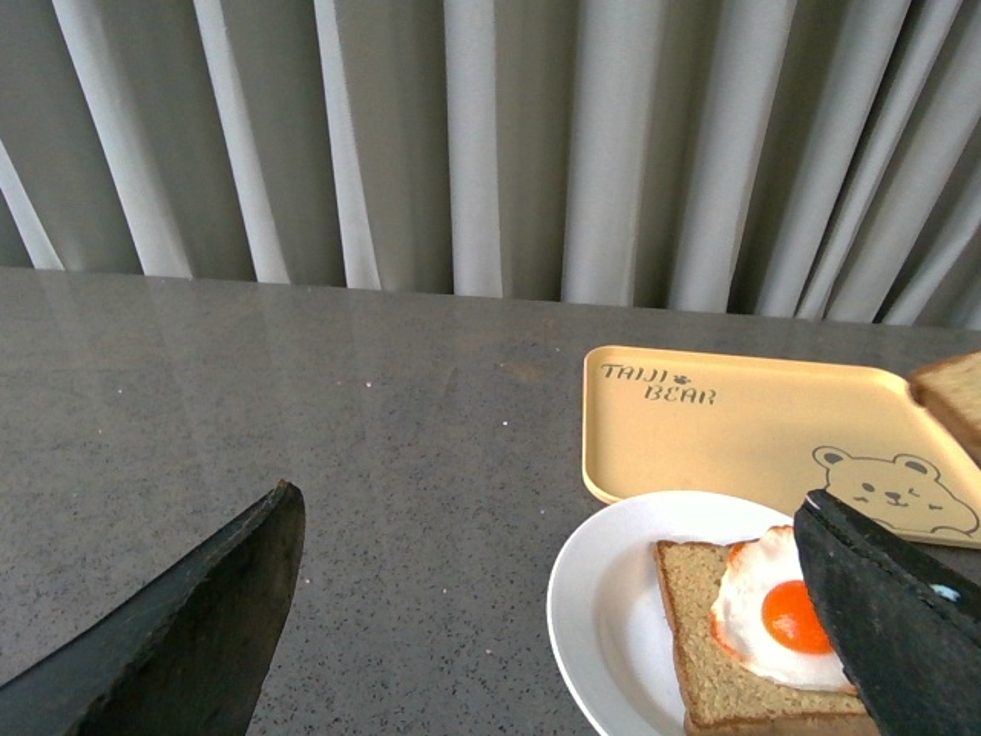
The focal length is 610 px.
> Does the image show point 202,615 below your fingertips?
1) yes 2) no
1
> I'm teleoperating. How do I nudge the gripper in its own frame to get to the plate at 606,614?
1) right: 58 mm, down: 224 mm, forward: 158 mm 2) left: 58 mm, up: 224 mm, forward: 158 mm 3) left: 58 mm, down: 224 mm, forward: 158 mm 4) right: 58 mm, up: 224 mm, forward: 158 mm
1
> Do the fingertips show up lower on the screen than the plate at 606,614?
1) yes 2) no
2
